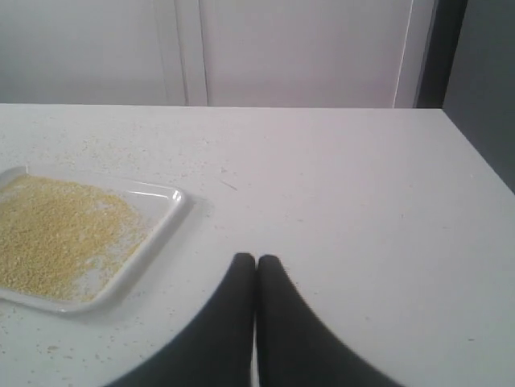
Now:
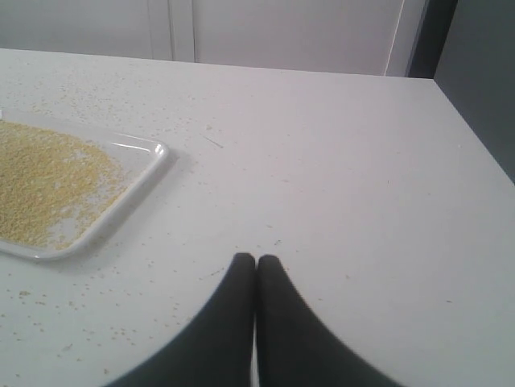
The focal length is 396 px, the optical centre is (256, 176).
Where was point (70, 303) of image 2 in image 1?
[96, 356]
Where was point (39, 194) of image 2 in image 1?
[64, 247]
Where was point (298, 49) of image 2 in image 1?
[306, 86]
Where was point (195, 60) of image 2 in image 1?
[208, 103]
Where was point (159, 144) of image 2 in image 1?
[177, 190]
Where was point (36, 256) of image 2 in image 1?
[63, 310]
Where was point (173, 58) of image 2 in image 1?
[186, 103]
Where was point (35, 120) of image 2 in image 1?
[58, 173]
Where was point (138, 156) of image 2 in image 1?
[156, 203]
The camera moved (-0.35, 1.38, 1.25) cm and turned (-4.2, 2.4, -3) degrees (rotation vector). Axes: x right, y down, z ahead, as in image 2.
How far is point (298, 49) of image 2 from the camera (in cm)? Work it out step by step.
Same point in image 1: (306, 86)
Lens distortion: small
With the camera's turn undone = (306, 86) rotated by (4.2, -2.4, 3) degrees = (295, 58)
Parallax in y = 58 − 49 = 9 px, too small to triangulate
Estimated depth ≈ 82.6 cm
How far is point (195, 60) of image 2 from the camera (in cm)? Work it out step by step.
Same point in image 1: (208, 103)
Lens distortion: small
With the camera's turn undone = (208, 103) rotated by (4.2, -2.4, 3) degrees = (195, 69)
Parallax in y = 69 − 60 = 9 px, too small to triangulate
Estimated depth ≈ 85.3 cm
